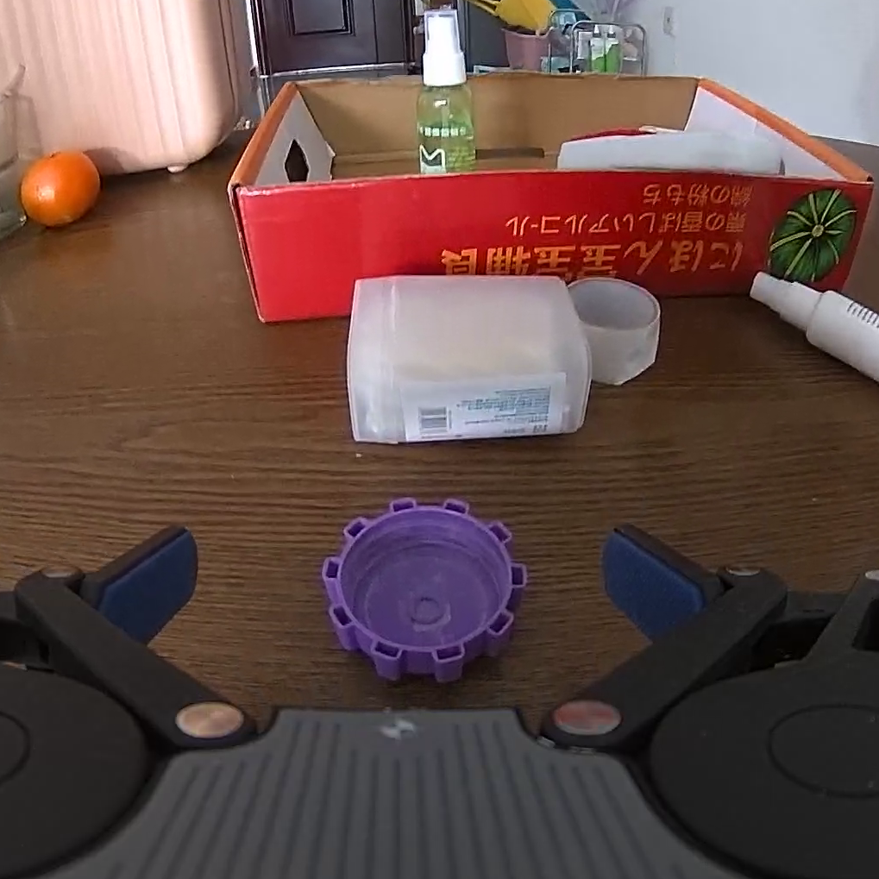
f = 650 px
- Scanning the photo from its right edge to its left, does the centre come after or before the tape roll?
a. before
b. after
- b
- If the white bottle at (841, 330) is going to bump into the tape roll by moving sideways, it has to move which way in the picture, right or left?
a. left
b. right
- a
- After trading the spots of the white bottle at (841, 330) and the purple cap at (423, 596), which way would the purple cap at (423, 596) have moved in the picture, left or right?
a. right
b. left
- a
